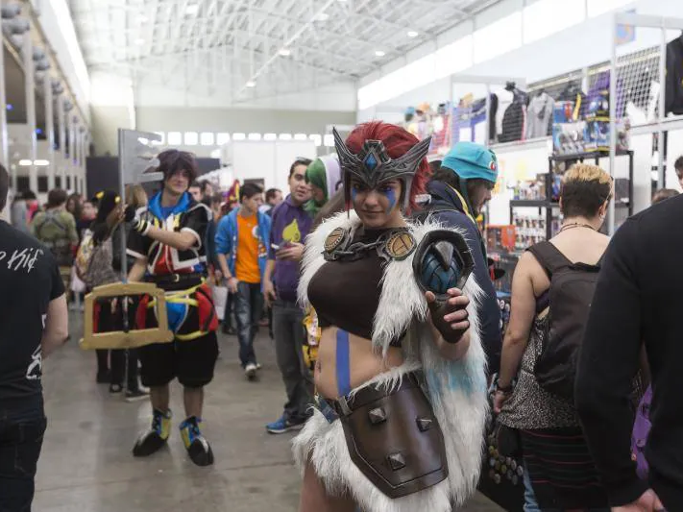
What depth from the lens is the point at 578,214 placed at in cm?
233

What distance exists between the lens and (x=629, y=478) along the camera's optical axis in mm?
1297

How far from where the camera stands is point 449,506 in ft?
5.87

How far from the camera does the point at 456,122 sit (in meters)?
7.06

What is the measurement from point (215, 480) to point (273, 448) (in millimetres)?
575

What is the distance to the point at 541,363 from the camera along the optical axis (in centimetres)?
214

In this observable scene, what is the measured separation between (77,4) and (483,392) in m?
20.8

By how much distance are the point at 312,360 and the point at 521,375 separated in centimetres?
111

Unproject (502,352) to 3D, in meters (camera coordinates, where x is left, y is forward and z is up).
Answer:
(-0.54, 2.34, -0.32)

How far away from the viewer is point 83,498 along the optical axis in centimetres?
355

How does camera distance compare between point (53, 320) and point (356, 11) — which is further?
point (356, 11)

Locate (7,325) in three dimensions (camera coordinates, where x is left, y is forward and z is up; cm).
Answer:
(103, 217, -21)

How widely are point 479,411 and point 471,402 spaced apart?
40 millimetres

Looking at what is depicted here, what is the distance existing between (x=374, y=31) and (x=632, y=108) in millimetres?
19194

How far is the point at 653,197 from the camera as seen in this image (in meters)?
4.63

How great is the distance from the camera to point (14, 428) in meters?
2.16

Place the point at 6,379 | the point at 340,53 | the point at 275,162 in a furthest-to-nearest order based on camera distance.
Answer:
the point at 340,53 → the point at 275,162 → the point at 6,379

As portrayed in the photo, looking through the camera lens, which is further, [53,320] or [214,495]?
[214,495]

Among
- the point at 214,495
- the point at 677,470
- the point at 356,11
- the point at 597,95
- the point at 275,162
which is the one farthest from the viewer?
the point at 356,11

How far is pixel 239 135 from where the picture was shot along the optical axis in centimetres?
2876

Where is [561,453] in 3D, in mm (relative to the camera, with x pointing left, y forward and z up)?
(-683, 2163, -614)

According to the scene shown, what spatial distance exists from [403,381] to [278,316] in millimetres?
2589

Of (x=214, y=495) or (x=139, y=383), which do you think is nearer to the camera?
(x=214, y=495)
